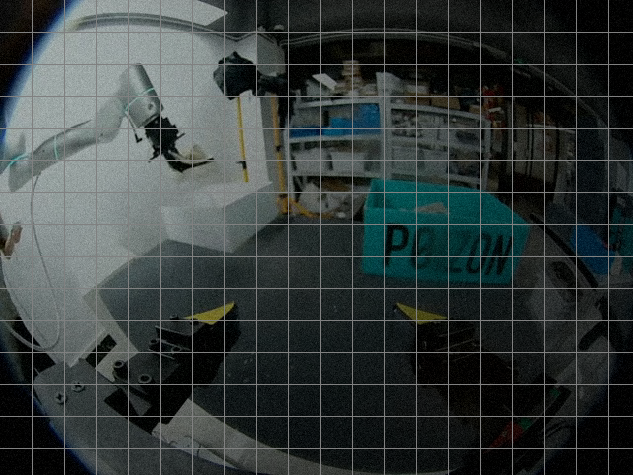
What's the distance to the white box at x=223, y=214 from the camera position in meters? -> Estimated at 0.54 meters.
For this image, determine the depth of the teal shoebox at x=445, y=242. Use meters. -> Roughly 0.37 meters from the viewpoint.
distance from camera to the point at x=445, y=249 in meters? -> 0.37 meters, roughly.
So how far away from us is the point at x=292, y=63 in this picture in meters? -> Estimated at 2.37 meters.
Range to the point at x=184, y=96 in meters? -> It's 1.25 meters away.
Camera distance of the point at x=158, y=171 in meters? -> About 1.23 meters from the camera.
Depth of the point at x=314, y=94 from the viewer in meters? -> 2.51 meters or so.
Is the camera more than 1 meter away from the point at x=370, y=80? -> Yes.
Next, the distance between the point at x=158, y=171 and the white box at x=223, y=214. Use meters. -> approx 1.29 meters
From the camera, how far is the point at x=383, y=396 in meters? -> That's 0.21 meters.
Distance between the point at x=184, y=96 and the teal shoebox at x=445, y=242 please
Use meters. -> My estimate is 2.08 meters.
